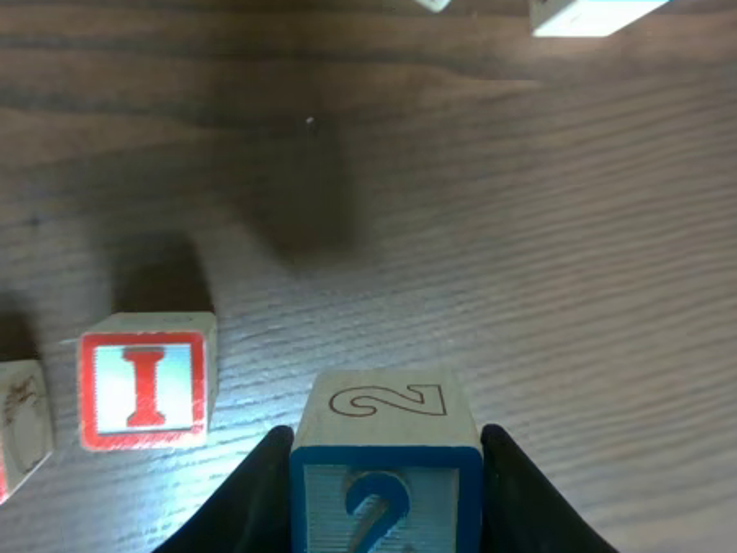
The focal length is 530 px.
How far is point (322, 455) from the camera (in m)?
0.074
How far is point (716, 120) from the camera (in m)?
0.196
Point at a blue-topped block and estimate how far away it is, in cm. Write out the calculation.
Location: (580, 5)
Opposite edges: (531, 5), (659, 5)
Size in the image = 659 - 531 = 128 px
True size ~ 3.8 cm
Distance = focal length * true size / size in the image = 530 * 3.8 / 128 = 15.7 cm
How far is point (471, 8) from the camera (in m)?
0.174
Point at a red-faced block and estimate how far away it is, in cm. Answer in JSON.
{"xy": [149, 350], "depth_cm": 13.4}
